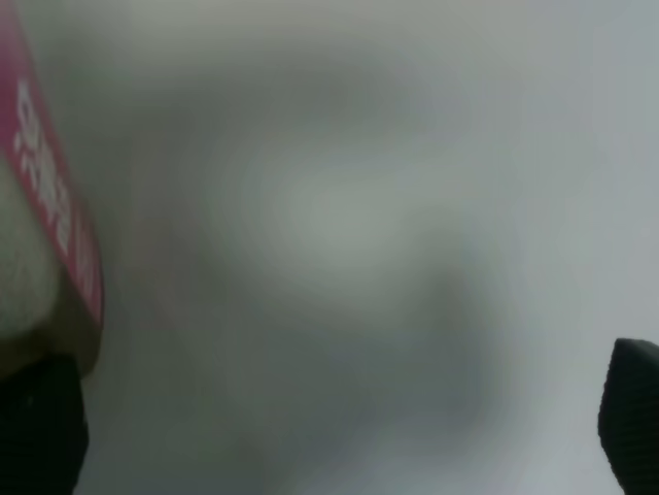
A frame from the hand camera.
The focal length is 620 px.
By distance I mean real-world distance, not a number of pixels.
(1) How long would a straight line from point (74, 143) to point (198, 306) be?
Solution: About 5.3 cm
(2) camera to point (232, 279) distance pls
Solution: About 15.5 cm
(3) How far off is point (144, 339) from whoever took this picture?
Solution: About 14.5 cm
